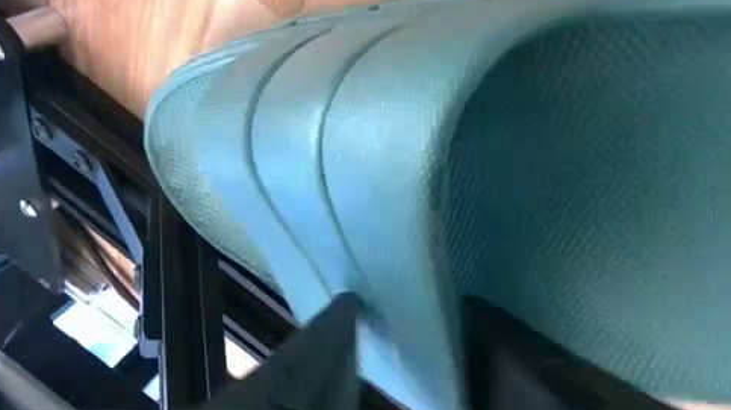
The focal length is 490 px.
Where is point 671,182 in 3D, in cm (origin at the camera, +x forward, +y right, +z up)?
(10.1, 6.4, 0.5)

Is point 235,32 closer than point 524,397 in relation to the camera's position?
No

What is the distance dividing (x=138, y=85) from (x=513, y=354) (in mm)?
192

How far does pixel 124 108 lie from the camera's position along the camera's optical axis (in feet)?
0.721

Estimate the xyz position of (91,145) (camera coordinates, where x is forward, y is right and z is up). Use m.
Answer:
(0.213, -0.118, 0.025)

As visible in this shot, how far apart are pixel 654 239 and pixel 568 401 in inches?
2.47

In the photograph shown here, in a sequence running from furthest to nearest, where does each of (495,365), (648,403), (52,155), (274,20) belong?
(52,155), (274,20), (495,365), (648,403)

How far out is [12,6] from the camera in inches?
8.54

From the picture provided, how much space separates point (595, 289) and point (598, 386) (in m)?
0.054

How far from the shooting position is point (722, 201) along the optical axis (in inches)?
3.92

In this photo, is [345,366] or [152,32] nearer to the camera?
[345,366]

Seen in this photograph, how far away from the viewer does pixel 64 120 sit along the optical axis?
0.695 feet

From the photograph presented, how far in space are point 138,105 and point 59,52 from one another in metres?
0.044

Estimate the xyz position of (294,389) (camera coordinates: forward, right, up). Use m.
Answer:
(0.062, -0.009, -0.024)

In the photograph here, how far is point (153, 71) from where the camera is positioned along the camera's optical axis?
200 millimetres

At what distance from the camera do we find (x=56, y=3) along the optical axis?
0.203 m

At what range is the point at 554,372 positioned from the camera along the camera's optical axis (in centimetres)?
6.8

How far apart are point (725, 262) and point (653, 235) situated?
1.7 cm

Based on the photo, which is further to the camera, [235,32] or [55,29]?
[55,29]

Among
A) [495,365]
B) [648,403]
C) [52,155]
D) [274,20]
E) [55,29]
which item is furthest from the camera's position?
[52,155]

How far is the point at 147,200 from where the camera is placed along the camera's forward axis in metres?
0.210

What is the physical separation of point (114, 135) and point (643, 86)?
0.672 ft

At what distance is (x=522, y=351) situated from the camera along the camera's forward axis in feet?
0.246
